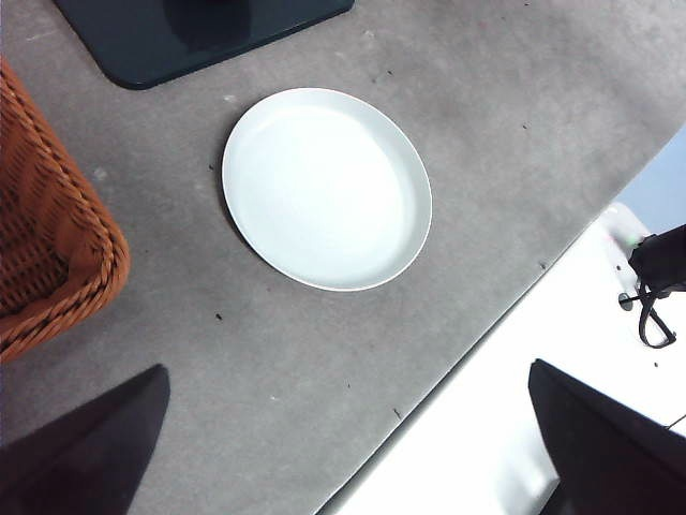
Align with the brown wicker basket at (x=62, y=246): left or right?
The answer is left.
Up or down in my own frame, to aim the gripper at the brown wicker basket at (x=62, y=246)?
Go down.
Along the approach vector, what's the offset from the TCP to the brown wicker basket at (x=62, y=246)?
Approximately 19.6 cm.
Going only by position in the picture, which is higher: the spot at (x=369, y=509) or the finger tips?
The finger tips are higher in the picture.
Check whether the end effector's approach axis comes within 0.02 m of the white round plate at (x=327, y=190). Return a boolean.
false
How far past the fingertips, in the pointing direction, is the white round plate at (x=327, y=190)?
Looks like 31.5 cm.
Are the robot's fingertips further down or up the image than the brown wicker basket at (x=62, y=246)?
The robot's fingertips are further down in the image.
